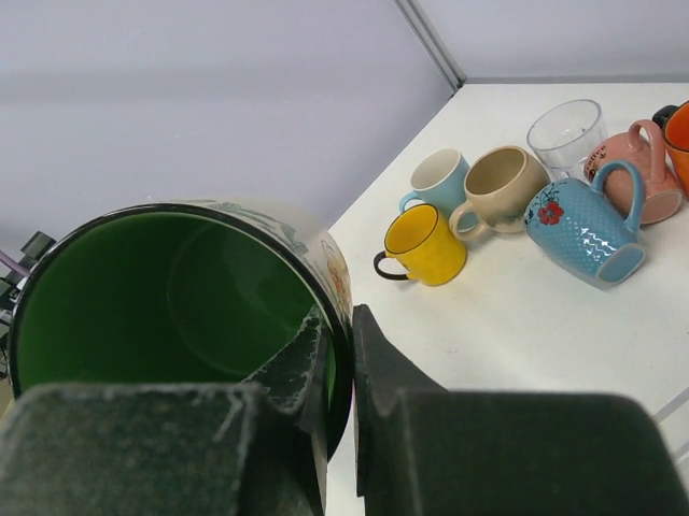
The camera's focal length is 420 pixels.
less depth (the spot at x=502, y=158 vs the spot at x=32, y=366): the spot at x=32, y=366
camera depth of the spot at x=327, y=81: 89.0cm
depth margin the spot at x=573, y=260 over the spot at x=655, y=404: 7.8cm
